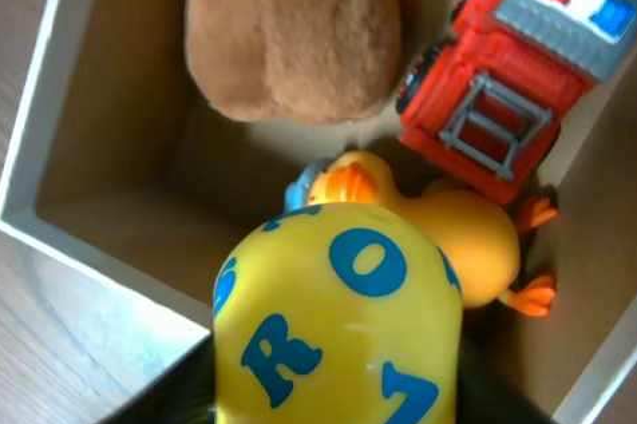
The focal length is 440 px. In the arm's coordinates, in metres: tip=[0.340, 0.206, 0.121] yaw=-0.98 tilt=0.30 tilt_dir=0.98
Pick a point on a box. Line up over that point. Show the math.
Box: at (143, 181)
Going straight down, the gripper lands at: (331, 366)
Error right in the image ≈ -0.104 m
Error up in the image ≈ 0.029 m
Image right, in the arm's axes = (cos(yaw), sin(yaw)) = (cos(-0.98), sin(-0.98)) = (0.557, -0.830)
Image up, in the arm's axes = (-sin(yaw), cos(yaw)) = (0.830, 0.557)
Move = error right · image right + error up · image up = -0.104 · (0.557, -0.830) + 0.029 · (0.830, 0.557) = (-0.034, 0.102) m
Goal = tip + move = (0.340, 0.206) + (-0.034, 0.102) = (0.306, 0.308) m
Distance to move = √((-0.034)² + 0.102²) = 0.108 m
Already lined up (within 0.02 m)? 0.108 ≥ 0.02, so no
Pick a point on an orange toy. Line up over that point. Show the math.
Orange toy: at (465, 222)
Going straight down, the gripper lands at: (331, 366)
Error right in the image ≈ 0.042 m
Error up in the image ≈ 0.018 m
Image right, in the arm's axes = (cos(yaw), sin(yaw)) = (cos(-0.98), sin(-0.98)) = (0.557, -0.830)
Image up, in the arm's axes = (-sin(yaw), cos(yaw)) = (0.830, 0.557)
Move = error right · image right + error up · image up = 0.042 · (0.557, -0.830) + 0.018 · (0.830, 0.557) = (0.038, -0.025) m
Goal = tip + move = (0.340, 0.206) + (0.038, -0.025) = (0.378, 0.181) m
Distance to move = √(0.038² + (-0.025)²) = 0.045 m
Already lined up (within 0.02 m)? 0.045 ≥ 0.02, so no
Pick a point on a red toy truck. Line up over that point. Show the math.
Red toy truck: at (545, 20)
Going straight down, the gripper lands at: (331, 366)
Error right in the image ≈ 0.057 m
Error up in the image ≈ 0.085 m
Image right, in the arm's axes = (cos(yaw), sin(yaw)) = (cos(-0.98), sin(-0.98)) = (0.557, -0.830)
Image up, in the arm's axes = (-sin(yaw), cos(yaw)) = (0.830, 0.557)
Move = error right · image right + error up · image up = 0.057 · (0.557, -0.830) + 0.085 · (0.830, 0.557) = (0.102, 0.000) m
Goal = tip + move = (0.340, 0.206) + (0.102, 0.000) = (0.442, 0.206) m
Distance to move = √(0.102² + 0.000²) = 0.102 m
Already lined up (within 0.02 m)? 0.102 ≥ 0.02, so no
